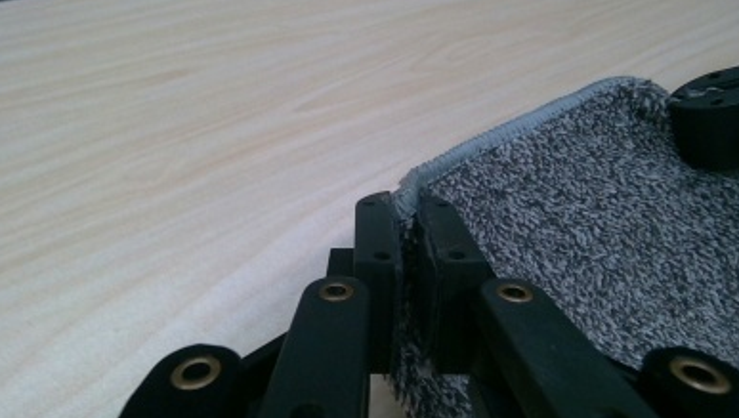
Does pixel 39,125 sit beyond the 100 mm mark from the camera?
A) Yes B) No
A)
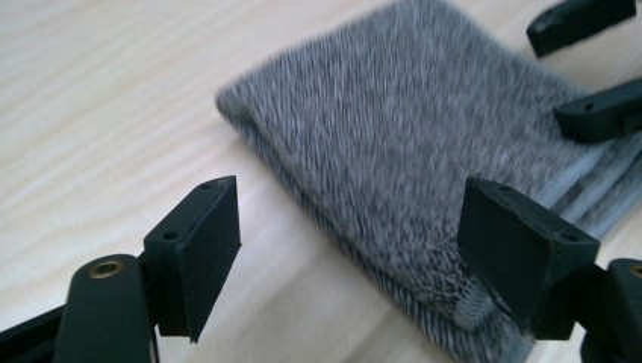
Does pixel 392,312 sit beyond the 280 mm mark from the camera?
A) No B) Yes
A)
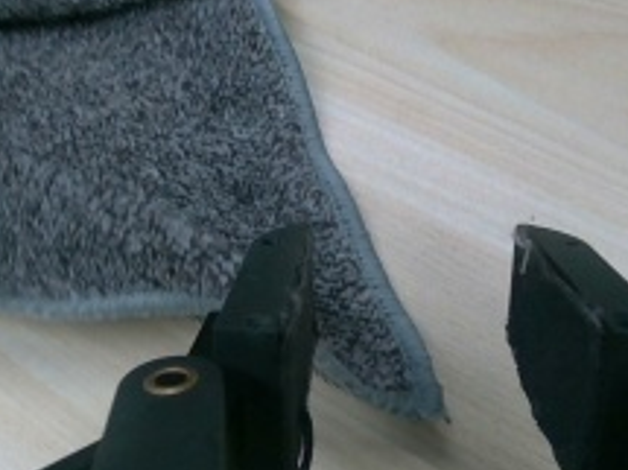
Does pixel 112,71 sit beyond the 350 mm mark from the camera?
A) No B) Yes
A)
